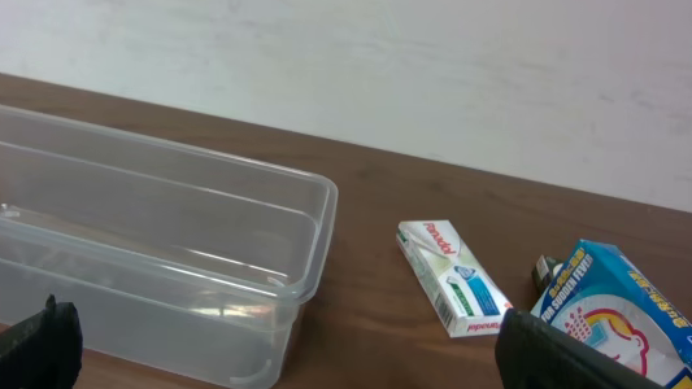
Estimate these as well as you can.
### Which side of the fingers is the container at (x=39, y=205) on, and how far over? I need it in meters. No need to be exact.
0.23 m left

### How far ahead, along the approach direction, is the container at (x=39, y=205) from the gripper fingers? I need it in meters. No need to be exact.
roughly 0.26 m

